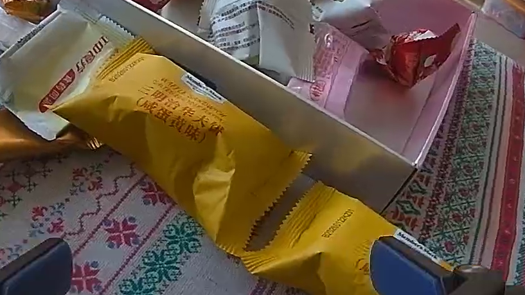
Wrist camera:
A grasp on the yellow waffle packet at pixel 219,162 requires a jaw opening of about 1.9 in.
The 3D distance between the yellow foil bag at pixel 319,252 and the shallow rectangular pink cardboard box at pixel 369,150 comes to 2.5 in.
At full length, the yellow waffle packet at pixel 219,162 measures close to 4.0 in.
